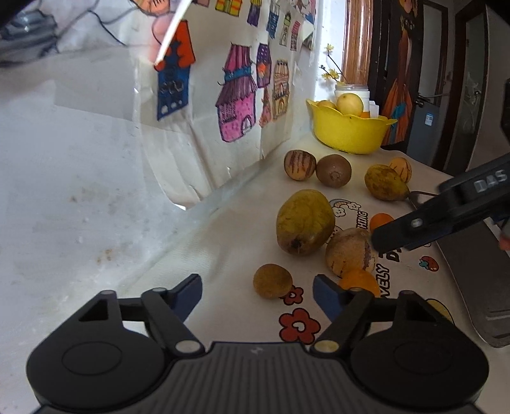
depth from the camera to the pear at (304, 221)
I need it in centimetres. 19.2 centimetres
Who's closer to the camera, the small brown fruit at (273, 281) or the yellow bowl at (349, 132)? The small brown fruit
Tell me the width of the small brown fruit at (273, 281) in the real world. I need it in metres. 0.030 metres
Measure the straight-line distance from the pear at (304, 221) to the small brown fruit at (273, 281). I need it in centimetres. 5.7 centimetres
